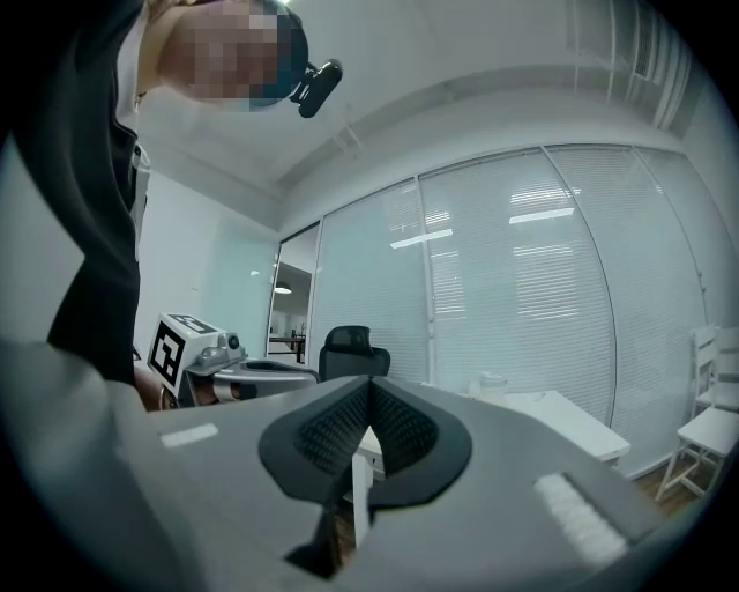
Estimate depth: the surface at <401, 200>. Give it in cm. ~135 centimeters.
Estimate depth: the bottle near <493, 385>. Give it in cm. ~46 centimeters.
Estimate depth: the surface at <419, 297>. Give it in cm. ~111 centimeters.
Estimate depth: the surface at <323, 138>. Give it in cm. ~171 centimeters.
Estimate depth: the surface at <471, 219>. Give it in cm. ~103 centimeters.
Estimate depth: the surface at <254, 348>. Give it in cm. ~187 centimeters.
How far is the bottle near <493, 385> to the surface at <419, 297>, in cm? ~70 centimeters.
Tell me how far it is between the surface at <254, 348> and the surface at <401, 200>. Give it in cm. ~230 centimeters.
